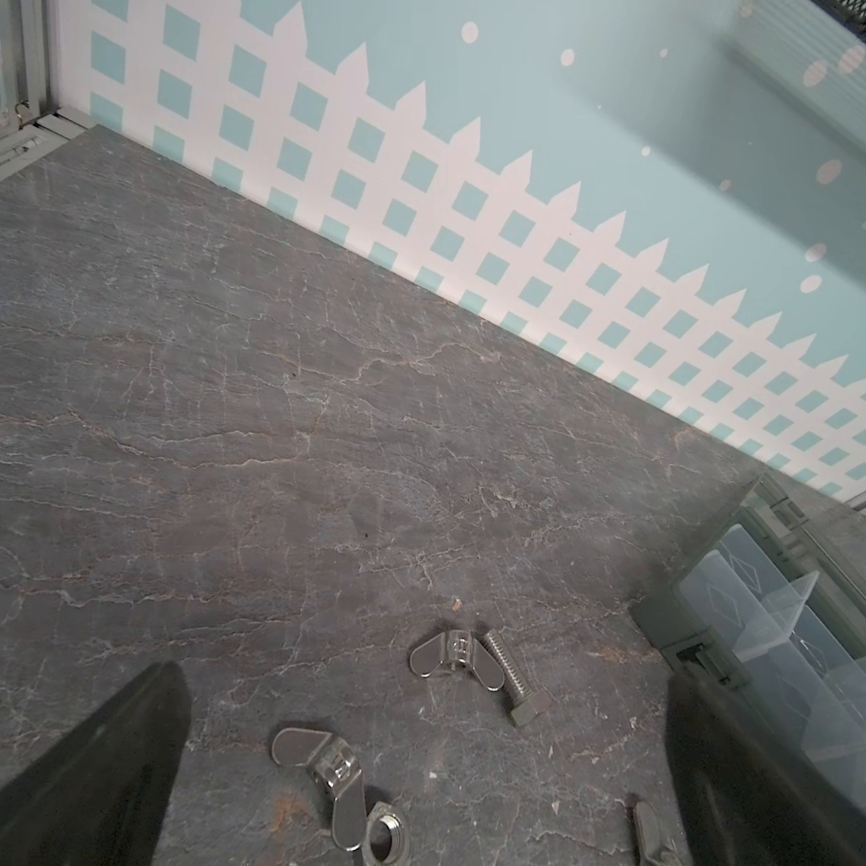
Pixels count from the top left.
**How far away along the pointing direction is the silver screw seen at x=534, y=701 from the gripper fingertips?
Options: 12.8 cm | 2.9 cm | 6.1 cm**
12.8 cm

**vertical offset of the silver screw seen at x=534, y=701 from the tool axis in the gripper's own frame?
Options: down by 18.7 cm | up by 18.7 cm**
down by 18.7 cm

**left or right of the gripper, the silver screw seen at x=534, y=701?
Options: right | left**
right

